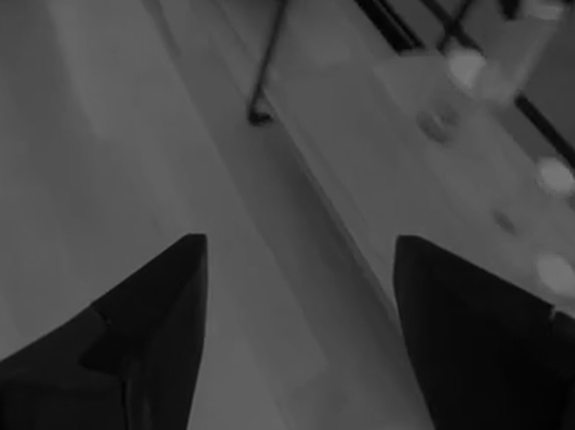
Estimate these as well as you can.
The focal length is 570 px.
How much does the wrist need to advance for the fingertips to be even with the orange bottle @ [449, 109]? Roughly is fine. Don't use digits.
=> thirty-five centimetres
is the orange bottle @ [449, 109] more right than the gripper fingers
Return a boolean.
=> true
